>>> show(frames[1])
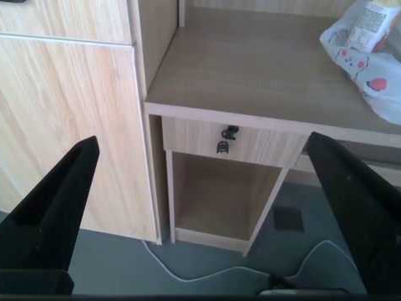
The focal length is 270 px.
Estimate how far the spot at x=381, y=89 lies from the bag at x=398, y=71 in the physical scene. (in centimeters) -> 3.4 centimetres
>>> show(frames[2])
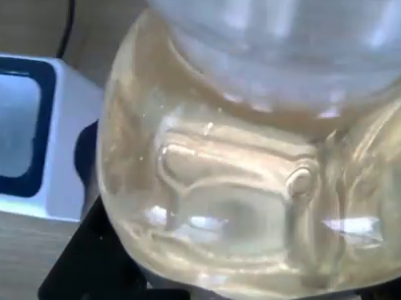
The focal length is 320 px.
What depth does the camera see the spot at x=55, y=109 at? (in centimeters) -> 23.6 centimetres
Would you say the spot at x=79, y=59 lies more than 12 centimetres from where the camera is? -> Yep
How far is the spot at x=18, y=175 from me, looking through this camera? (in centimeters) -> 23.4 centimetres
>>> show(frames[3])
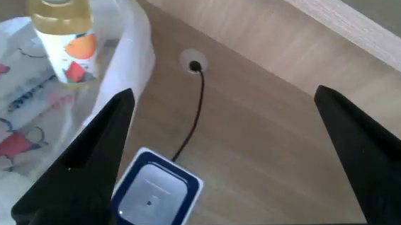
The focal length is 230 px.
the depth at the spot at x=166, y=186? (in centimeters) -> 31.1 centimetres
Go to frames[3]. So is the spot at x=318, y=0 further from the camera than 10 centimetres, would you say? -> Yep
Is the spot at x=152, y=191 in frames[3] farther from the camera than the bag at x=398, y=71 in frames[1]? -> Nope
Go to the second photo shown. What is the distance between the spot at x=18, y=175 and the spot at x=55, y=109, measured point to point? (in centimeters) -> 5.5 centimetres
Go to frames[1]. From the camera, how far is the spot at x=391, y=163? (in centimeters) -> 57.9 centimetres
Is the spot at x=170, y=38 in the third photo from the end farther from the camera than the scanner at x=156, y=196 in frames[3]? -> Yep
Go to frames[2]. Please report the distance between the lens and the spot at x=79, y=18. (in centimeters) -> 31.2 centimetres
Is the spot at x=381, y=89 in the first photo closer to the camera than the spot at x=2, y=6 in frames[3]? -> Nope
